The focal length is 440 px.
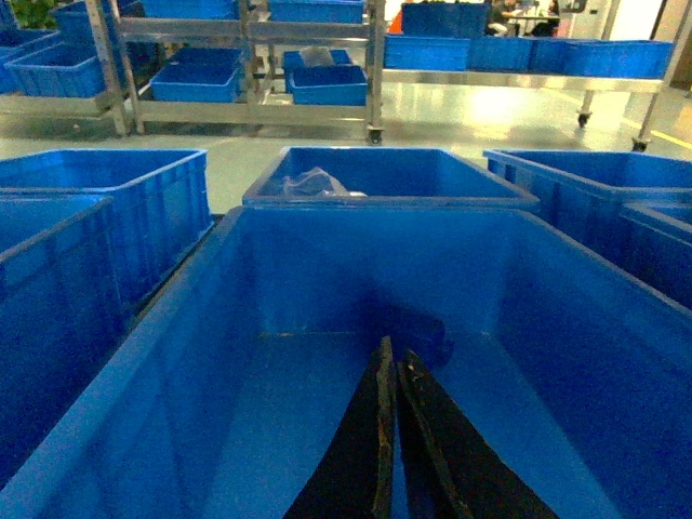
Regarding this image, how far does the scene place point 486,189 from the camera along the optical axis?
66.1cm

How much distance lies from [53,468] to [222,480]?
21.0 centimetres

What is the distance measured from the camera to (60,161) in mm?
885

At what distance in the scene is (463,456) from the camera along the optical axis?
0.067 meters

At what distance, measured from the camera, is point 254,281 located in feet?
1.598

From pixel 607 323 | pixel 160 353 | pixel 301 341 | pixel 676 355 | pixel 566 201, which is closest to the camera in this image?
pixel 160 353

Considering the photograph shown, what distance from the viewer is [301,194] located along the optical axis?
2.369 ft

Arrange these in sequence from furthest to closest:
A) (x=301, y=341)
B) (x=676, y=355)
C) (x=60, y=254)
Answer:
(x=301, y=341)
(x=60, y=254)
(x=676, y=355)

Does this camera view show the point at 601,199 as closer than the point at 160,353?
No

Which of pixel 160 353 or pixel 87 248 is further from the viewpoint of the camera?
pixel 87 248

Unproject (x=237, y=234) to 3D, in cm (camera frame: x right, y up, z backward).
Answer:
(-11.3, 3.3, -41.5)

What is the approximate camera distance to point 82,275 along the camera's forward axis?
1.413 ft

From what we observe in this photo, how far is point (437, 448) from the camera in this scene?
0.069 meters

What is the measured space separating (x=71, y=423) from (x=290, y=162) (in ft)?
2.509

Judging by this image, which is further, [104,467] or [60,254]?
[60,254]

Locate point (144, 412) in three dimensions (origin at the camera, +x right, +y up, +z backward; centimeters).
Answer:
(-10.1, -6.9, -20.6)

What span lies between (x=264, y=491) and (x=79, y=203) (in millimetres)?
387

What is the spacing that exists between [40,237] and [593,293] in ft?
1.493

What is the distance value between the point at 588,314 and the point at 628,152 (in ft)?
2.639

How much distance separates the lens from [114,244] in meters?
0.519

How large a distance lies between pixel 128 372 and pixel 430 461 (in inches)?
6.76

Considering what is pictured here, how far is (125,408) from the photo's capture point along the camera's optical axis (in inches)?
7.37

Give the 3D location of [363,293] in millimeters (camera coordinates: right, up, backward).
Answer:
(9, -29, -508)
